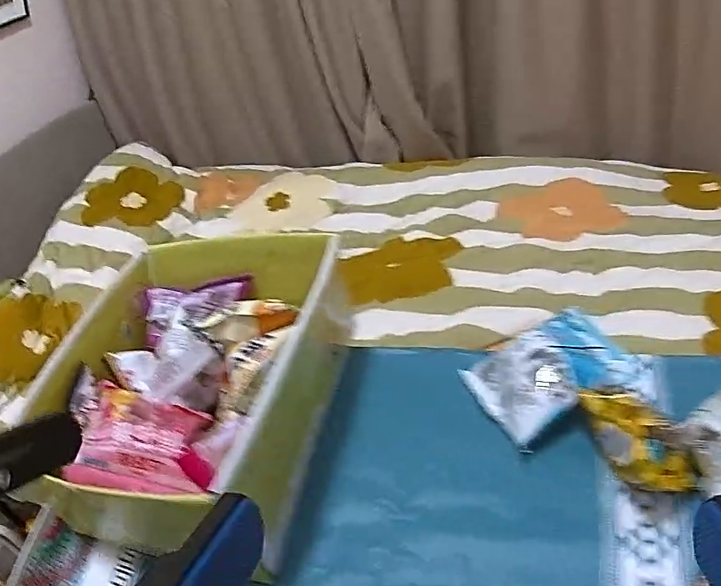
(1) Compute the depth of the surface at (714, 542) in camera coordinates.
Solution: 8.7 cm.
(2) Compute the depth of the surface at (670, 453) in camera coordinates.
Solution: 30.6 cm.
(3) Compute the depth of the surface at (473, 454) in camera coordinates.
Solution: 40.0 cm.
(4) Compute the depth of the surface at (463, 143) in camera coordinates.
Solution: 140.5 cm.
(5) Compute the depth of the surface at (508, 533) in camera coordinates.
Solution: 33.7 cm.
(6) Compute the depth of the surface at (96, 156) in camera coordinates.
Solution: 153.7 cm.
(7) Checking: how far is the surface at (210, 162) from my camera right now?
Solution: 168.1 cm.
